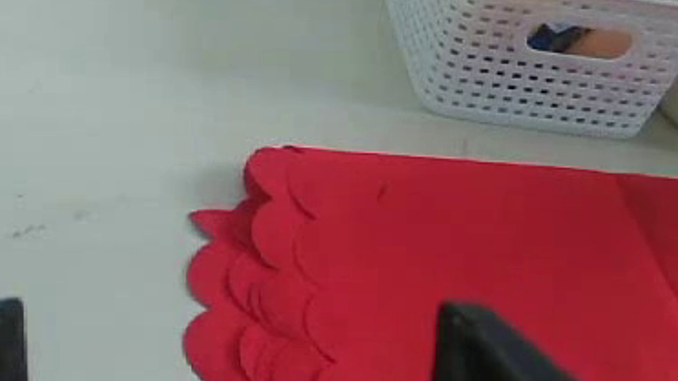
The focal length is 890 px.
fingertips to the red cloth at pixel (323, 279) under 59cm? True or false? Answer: True.
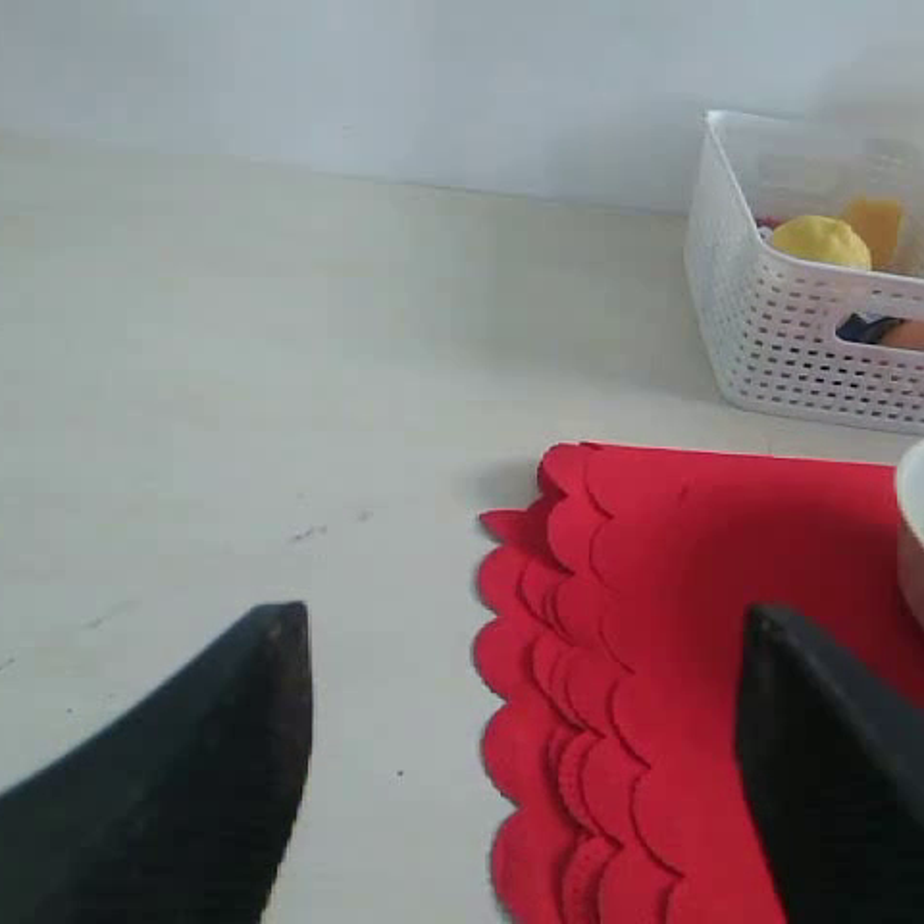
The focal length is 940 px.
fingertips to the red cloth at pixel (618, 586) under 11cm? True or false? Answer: False.
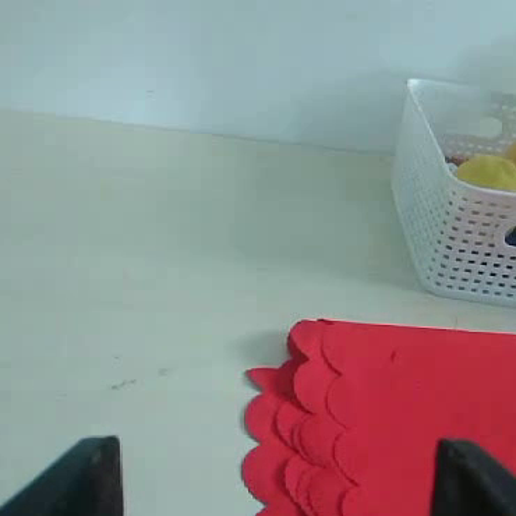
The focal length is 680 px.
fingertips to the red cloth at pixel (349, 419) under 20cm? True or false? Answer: False.
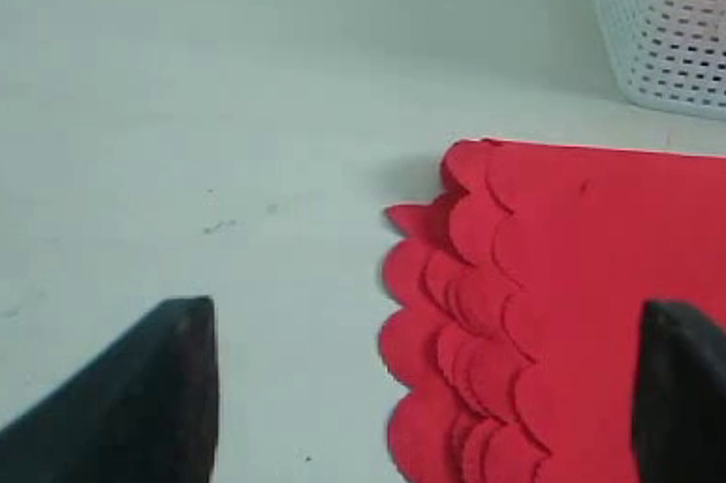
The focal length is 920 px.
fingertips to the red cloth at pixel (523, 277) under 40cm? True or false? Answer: True.
